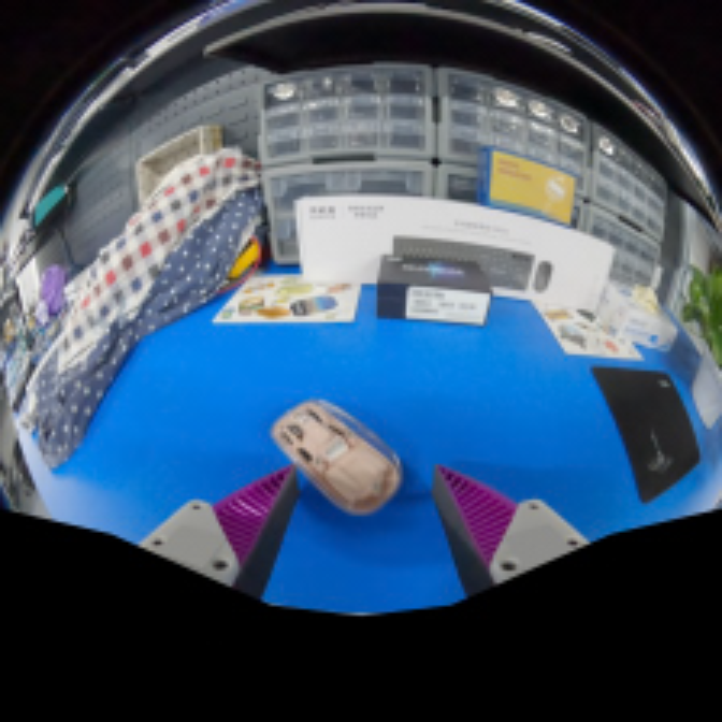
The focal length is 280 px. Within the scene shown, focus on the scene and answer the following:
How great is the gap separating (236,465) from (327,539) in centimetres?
9.8

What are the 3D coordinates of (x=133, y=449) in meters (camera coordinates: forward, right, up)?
(0.208, -0.239, -0.094)

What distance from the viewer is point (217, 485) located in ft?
0.629

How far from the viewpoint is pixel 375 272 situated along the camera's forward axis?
0.417 m

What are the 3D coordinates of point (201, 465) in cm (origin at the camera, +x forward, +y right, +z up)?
(20.5, -14.0, -9.2)

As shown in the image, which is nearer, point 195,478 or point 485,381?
point 195,478

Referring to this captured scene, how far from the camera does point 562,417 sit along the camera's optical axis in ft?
0.747

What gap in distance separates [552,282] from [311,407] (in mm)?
416

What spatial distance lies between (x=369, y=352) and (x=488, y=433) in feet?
0.504

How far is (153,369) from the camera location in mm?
303

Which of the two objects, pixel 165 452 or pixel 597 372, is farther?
pixel 597 372

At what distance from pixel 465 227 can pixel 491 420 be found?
0.270m

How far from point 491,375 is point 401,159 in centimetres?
34.3

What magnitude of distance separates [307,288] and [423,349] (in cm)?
21.9

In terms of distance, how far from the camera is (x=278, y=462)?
21.1 cm

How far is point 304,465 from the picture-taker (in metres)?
0.201

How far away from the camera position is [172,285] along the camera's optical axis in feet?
1.171

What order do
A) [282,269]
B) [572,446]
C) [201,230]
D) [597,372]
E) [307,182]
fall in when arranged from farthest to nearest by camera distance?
[282,269]
[307,182]
[201,230]
[597,372]
[572,446]

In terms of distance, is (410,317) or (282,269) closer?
(410,317)

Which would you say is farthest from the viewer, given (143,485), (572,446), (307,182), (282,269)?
(282,269)

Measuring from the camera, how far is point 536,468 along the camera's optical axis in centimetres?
19.1

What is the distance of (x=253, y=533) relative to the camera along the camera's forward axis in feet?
0.282

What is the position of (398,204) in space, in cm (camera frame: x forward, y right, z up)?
(34.6, 5.0, 21.5)
